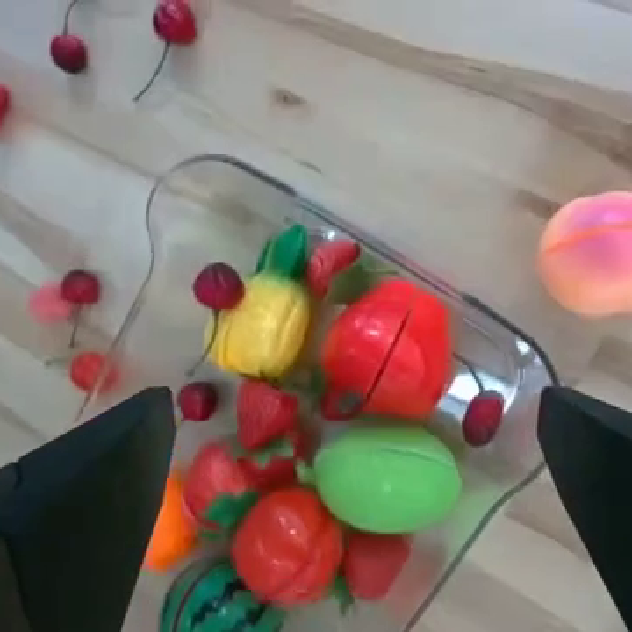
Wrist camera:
In pixel coordinates with the origin at the top-left and y increasing downward, which has the smaller y value: the small strawberry at pixel (x=264, y=404) or the pink-orange peach?
1. the pink-orange peach
2. the small strawberry
1.
Measured horizontally, which is nearer the right border of the photo: the pink-orange peach or the small strawberry at pixel (x=264, y=404)?
1. the small strawberry
2. the pink-orange peach
2.
With a dark bar growing down from the image's top, would the small strawberry at pixel (x=264, y=404) stay uncovered longer than the pink-orange peach?
1. yes
2. no
1.
Where would you grab the pink-orange peach, its left or right side, to pull it out toward the nearest side edge of the image?
1. left
2. right
2.
